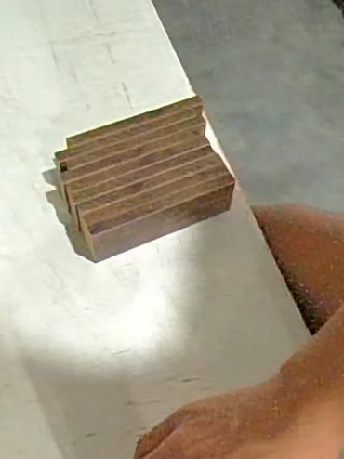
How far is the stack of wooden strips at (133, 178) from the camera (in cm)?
68.6
